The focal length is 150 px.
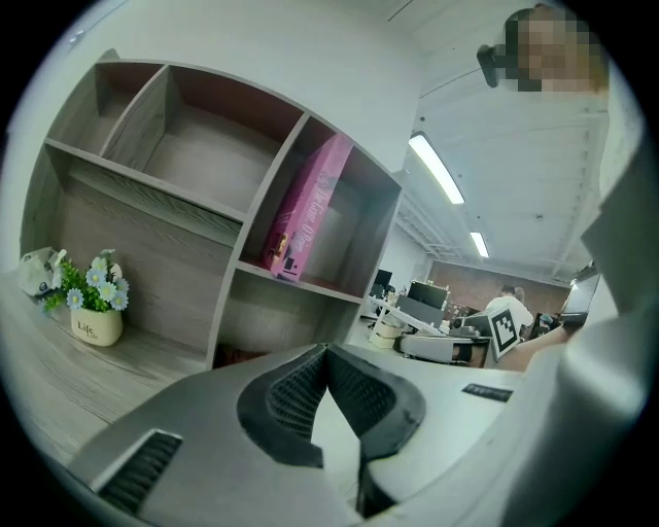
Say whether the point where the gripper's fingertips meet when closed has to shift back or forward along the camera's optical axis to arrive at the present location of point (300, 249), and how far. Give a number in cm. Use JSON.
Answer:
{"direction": "forward", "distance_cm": 10.0}

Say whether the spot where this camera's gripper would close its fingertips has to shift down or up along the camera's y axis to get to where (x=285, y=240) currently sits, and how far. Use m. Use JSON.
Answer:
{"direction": "up", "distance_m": 0.086}

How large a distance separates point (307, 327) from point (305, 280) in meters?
0.212

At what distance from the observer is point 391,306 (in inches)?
102.29

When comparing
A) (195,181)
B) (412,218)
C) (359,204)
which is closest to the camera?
(195,181)

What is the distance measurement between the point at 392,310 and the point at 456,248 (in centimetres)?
313.7

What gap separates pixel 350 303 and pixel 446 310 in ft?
7.733

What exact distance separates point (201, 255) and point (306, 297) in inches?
10.82

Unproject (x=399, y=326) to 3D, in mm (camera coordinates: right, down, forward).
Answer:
(1265, 1187, 2618)

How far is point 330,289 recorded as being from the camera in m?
0.285

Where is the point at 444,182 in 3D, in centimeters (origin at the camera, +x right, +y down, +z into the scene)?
(140.8, -99.5, 154.5)

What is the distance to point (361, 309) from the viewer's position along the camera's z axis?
325 millimetres

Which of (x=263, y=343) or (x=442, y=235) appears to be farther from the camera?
(x=442, y=235)

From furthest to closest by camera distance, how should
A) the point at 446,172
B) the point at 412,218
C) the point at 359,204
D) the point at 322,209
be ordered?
1. the point at 412,218
2. the point at 446,172
3. the point at 359,204
4. the point at 322,209

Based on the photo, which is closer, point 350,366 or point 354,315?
point 350,366

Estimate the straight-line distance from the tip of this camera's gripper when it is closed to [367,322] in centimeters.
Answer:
405.9

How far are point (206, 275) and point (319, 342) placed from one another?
13.00 inches

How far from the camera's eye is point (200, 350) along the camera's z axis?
11.59 inches

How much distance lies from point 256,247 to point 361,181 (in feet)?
1.003

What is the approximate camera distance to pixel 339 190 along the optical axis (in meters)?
0.404

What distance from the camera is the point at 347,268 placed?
412 millimetres

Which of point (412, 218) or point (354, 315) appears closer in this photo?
point (354, 315)

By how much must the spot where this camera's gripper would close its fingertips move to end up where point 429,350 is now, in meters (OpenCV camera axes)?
(0.130, 0.069, 0.067)

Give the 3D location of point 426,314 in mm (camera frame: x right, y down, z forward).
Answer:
(1412, 760, 2008)

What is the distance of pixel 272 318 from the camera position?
1.238 feet

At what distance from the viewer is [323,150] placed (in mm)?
228

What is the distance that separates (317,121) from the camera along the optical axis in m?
0.224
